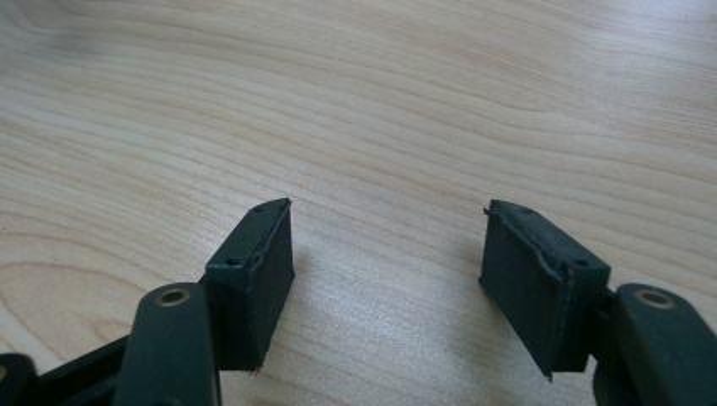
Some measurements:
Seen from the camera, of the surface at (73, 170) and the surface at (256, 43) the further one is the surface at (256, 43).
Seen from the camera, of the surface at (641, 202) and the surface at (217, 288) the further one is the surface at (641, 202).
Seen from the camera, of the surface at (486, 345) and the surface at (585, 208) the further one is the surface at (585, 208).
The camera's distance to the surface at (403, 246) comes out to 111 mm.
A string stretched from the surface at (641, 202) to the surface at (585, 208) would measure 19 mm.
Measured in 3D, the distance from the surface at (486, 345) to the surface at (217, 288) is 70 mm.
